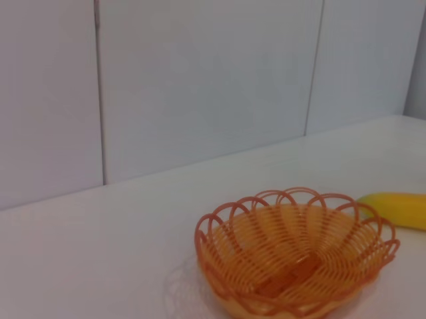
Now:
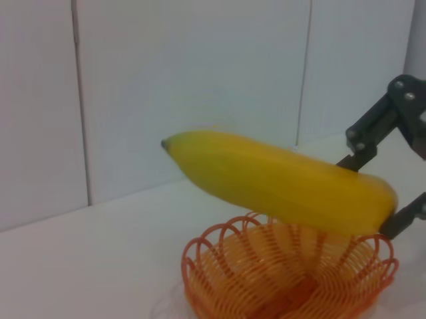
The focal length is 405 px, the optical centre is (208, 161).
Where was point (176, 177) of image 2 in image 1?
[186, 161]
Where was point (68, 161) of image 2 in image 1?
[86, 140]
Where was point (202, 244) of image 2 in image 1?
[214, 220]
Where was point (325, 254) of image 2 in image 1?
[329, 235]
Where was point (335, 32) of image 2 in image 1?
[347, 25]
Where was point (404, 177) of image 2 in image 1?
[409, 169]
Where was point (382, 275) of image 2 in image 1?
[384, 254]
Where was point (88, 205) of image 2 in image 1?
[104, 183]
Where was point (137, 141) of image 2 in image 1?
[151, 124]
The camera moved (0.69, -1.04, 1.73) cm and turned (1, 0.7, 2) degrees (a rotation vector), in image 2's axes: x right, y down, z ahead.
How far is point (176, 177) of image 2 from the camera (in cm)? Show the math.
In image 1: (186, 161)
Lens distortion: small
With the camera's turn undone = (186, 161) rotated by (-1, -0.7, -2) degrees = (181, 169)
Disparity in y = 169 − 177 = -8 px, too small to triangulate
Depth by eye ≈ 54.5 cm
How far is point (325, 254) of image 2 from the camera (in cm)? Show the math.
In image 1: (329, 235)
Lens distortion: small
With the camera's turn undone = (329, 235) rotated by (-1, -0.7, -2) degrees = (327, 238)
Disparity in y = 238 − 254 = -16 px
Pixels from centre = 238 − 161 = 77 px
Depth = (focal length × move down − pixels from centre × move ahead) ÷ disparity = (405 × (-1.04) − 77 × 1.73) ÷ (-16) = (-421.2 − 133.21) ÷ (-16) = -554.41 ÷ (-16) = 34.7 cm
